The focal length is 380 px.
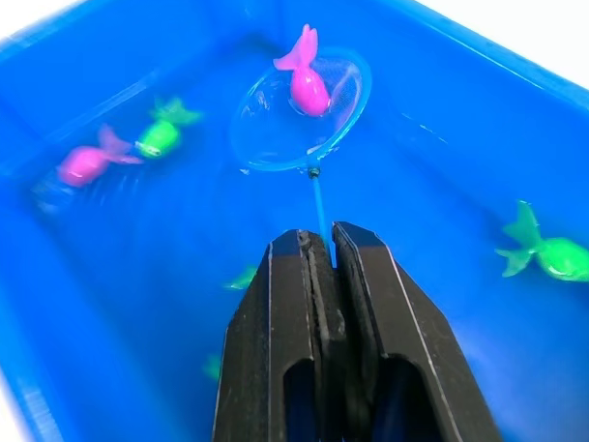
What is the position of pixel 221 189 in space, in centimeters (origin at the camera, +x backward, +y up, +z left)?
(-20.2, 1.7, 3.9)

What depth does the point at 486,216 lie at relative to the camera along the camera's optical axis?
17.4cm

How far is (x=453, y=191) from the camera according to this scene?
0.181m

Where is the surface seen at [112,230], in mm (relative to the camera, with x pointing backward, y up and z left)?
(-204, -5, 99)

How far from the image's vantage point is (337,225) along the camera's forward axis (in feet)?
0.288

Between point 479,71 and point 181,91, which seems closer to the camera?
point 479,71

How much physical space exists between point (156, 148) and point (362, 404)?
0.624 feet

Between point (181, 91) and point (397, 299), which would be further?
point (181, 91)

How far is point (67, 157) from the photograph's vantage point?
21.8 cm

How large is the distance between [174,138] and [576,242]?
205mm

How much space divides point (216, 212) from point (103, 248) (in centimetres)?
6.3

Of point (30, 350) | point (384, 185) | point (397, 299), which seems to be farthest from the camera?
point (384, 185)

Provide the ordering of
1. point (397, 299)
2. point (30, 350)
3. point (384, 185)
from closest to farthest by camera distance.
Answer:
point (397, 299) → point (30, 350) → point (384, 185)

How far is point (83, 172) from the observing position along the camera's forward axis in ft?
0.694

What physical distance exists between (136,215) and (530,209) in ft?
0.636

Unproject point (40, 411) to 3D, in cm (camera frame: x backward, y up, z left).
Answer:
(-10.4, -5.3, 7.1)

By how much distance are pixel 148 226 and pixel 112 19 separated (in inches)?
4.50

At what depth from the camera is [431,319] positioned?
6.1 centimetres

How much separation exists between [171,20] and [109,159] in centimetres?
8.8

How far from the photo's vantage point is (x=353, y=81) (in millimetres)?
184

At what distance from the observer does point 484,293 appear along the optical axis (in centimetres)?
15.9

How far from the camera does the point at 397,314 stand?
0.060m
